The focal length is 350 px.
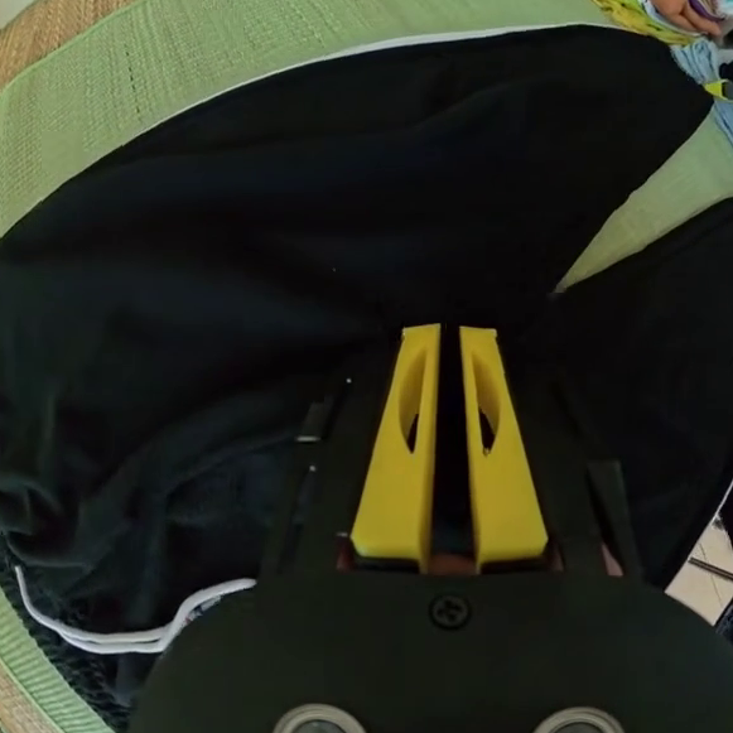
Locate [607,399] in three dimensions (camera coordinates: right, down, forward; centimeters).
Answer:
(17.6, 2.7, 22.0)

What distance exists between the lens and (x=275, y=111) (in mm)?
219

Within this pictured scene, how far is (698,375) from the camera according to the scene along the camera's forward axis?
23.0cm

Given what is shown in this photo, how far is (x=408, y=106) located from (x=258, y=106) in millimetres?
115

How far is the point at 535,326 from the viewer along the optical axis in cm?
22.1

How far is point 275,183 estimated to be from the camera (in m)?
0.212

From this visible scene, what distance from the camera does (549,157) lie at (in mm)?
238

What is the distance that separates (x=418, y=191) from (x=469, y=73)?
5.80 inches

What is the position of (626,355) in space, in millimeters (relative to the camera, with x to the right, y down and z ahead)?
(201, -7, 226)

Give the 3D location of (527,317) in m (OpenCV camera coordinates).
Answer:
(0.109, -0.033, 0.222)

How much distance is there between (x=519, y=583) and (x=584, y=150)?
34.7 centimetres

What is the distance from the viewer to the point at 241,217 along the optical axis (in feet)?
0.708

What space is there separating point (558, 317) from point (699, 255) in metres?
0.221

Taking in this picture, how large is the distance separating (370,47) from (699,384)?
439 millimetres

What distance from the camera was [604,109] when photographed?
250 mm

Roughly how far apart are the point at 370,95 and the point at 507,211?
143 mm

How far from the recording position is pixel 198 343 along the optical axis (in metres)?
0.214

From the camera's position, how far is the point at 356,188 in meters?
0.219
